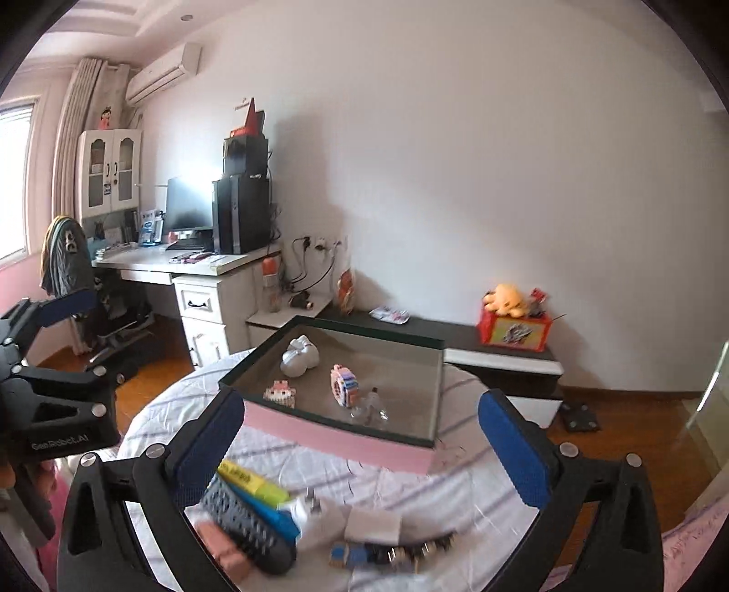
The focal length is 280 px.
### How much distance separates the camera from the monitor at (188, 205)?
[A] 207.7 centimeters [B] 467.7 centimeters [C] 311.7 centimeters [D] 138.4 centimeters
D

### How much distance separates the camera from the low cabinet at (501, 360)?
[A] 204.5 centimeters [B] 108.1 centimeters [C] 731.3 centimeters [D] 386.7 centimeters
B

### How much distance separates the camera from the surface at (500, 331)?
[A] 39.2 centimeters [B] 67.3 centimeters [C] 115.5 centimeters
C

